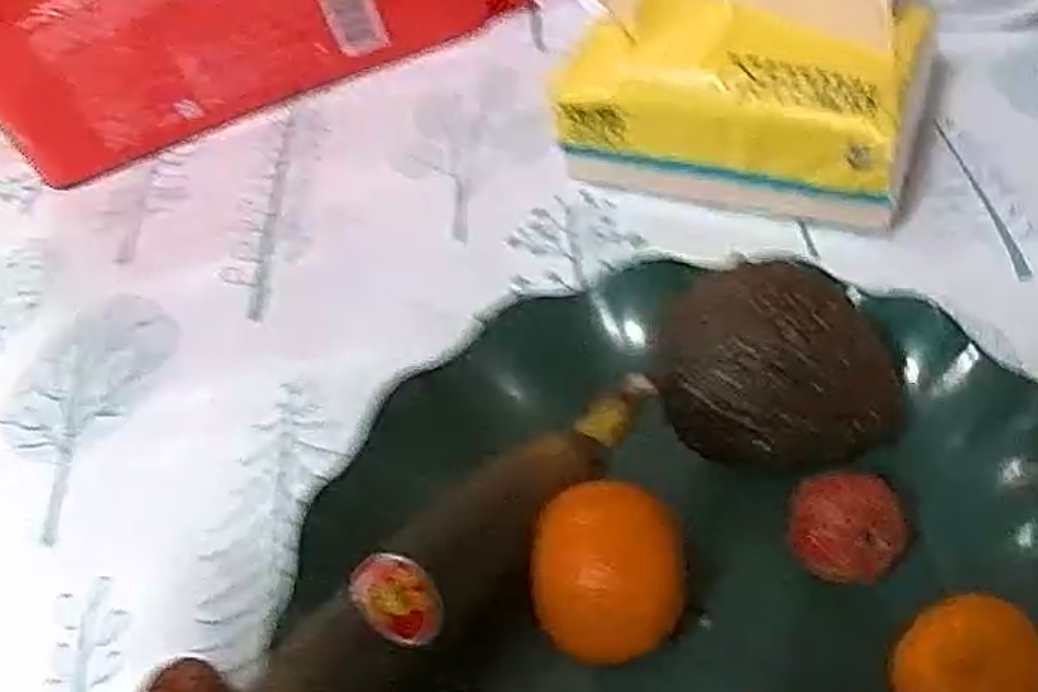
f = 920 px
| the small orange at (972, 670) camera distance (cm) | 20 |
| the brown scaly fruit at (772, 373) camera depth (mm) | 235 |
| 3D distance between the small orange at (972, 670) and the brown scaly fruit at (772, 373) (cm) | 9 |
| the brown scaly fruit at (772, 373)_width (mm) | 63 |
